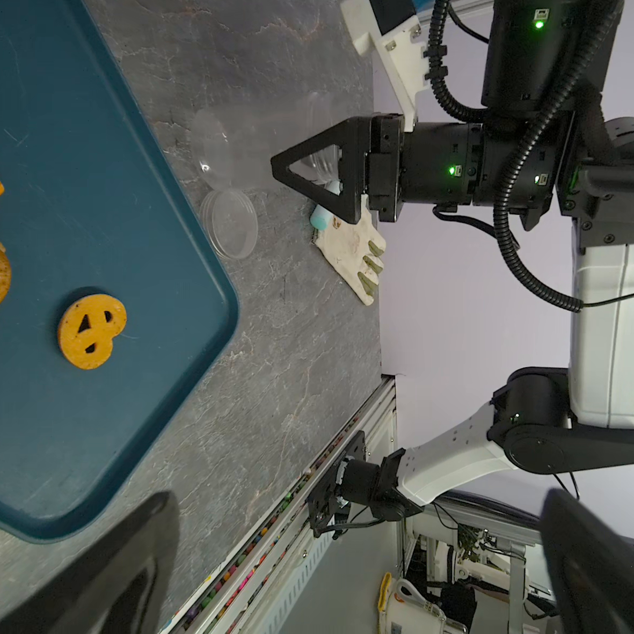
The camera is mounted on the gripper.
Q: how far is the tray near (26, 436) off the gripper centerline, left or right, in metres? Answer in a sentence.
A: The TCP must translate sideways to align with the tray near (26, 436), by 0.192 metres to the left.
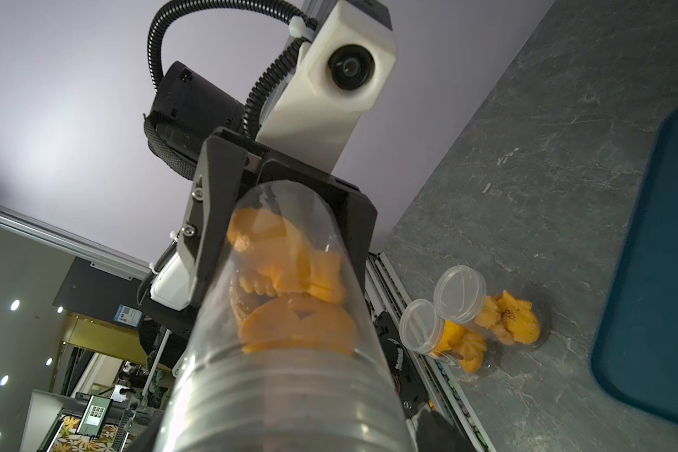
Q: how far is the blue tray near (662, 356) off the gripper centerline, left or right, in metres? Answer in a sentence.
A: The TCP must translate sideways to align with the blue tray near (662, 356), by 0.330 metres to the right.
